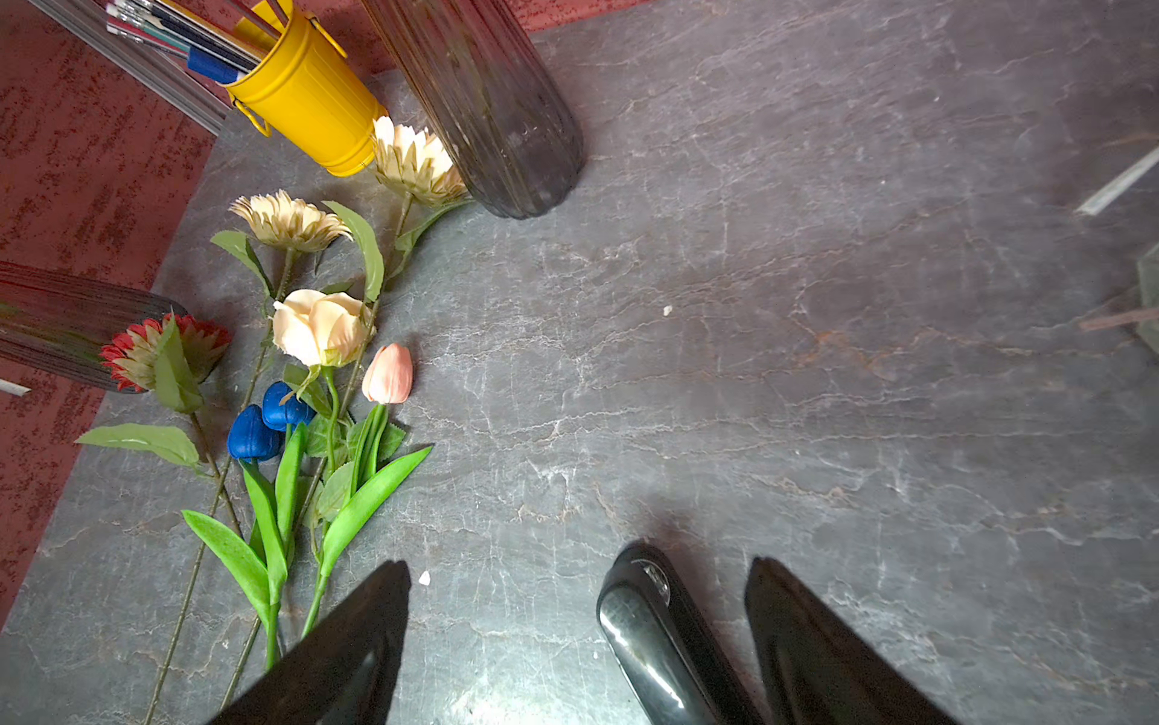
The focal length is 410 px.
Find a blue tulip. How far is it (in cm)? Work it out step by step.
Pixel: (255, 441)
Opposite edges: (235, 420), (268, 458)
Size in the image = √((268 − 235)² + (458 − 420)²) = 50 px
Actual size ≈ 4.1 cm
Depth = focal length × actual size ÷ size in the image = 410 × 4.1 ÷ 50 = 33.6 cm
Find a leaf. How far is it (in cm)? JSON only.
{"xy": [166, 441], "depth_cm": 34.4}
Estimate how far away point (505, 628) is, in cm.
25.6
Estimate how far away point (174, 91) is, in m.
0.572
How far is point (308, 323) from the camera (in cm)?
32.0
